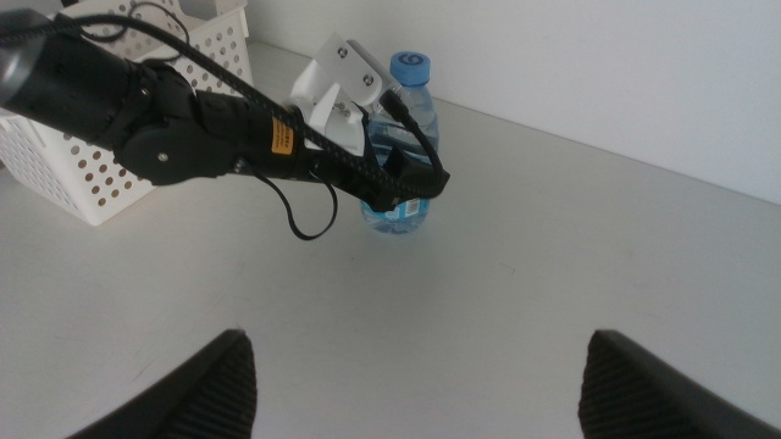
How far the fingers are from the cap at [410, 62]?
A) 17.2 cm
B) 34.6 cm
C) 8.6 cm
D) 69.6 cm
B
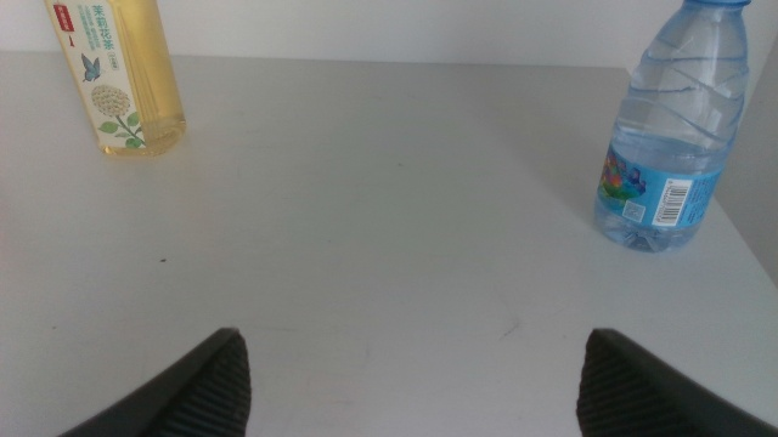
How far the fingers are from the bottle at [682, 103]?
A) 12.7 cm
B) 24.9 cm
B
